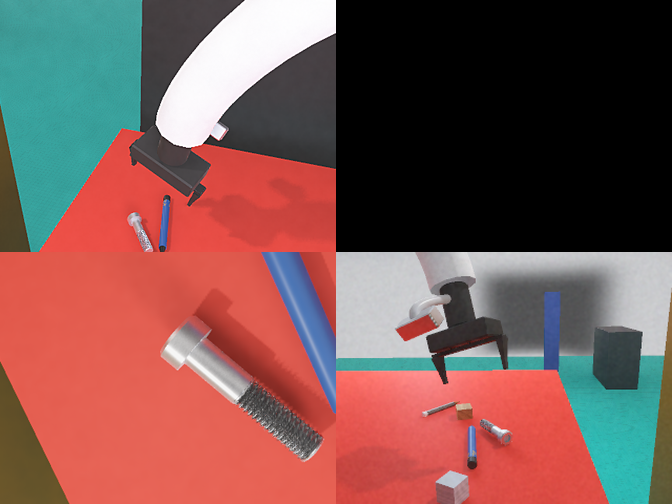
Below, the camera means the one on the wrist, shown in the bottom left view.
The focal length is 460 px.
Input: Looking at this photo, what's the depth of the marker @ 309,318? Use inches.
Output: 7.2 in or so.
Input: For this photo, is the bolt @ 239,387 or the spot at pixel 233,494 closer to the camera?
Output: The bolt @ 239,387, by the look of it.
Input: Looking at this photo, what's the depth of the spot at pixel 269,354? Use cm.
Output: Around 21.2 cm.
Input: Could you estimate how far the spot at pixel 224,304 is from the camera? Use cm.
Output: I'd say 21.1 cm.
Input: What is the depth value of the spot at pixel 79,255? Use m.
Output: Roughly 0.233 m from the viewpoint.
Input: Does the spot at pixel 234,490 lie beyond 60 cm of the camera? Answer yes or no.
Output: No
